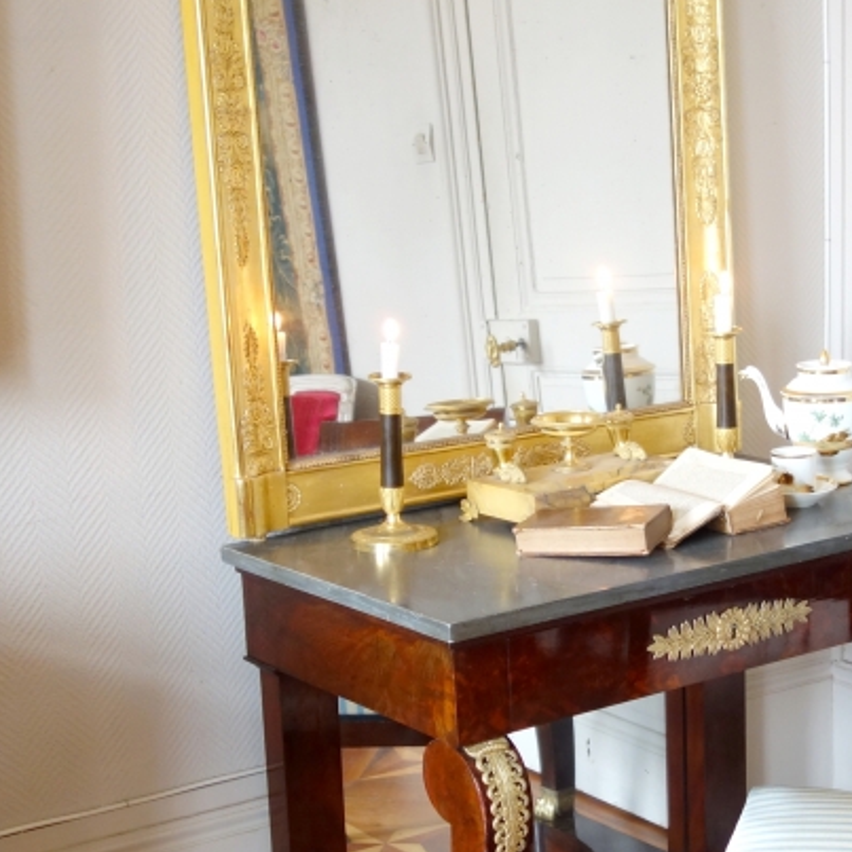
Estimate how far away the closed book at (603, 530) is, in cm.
220.5
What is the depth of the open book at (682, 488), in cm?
236.5
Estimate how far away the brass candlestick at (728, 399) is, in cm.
256.6
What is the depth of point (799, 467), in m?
2.504
